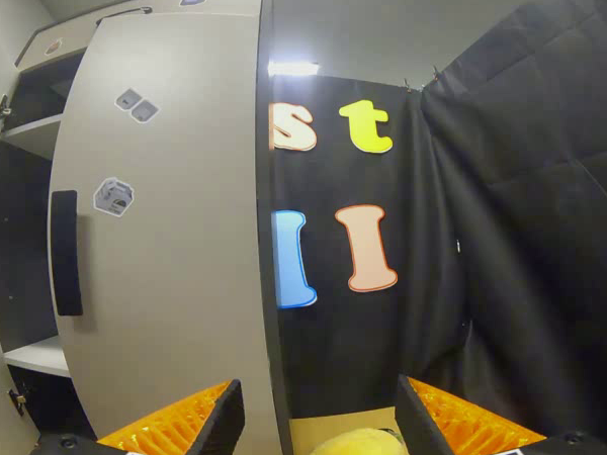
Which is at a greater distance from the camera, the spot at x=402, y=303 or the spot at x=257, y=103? spot at x=402, y=303
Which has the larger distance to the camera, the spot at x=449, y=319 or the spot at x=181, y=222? spot at x=449, y=319
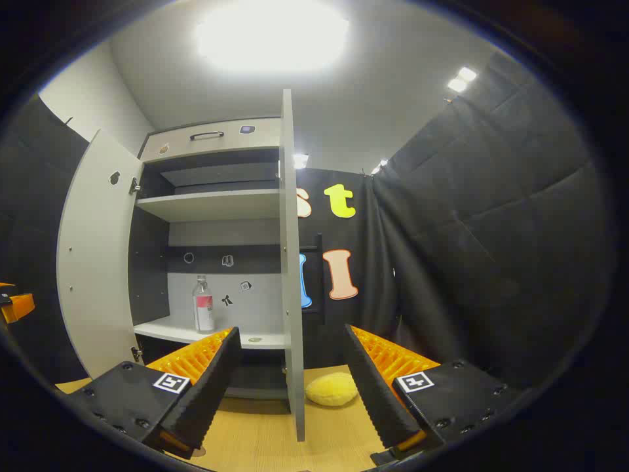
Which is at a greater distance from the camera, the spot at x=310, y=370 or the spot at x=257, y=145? spot at x=310, y=370
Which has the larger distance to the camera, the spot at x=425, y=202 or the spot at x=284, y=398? spot at x=425, y=202
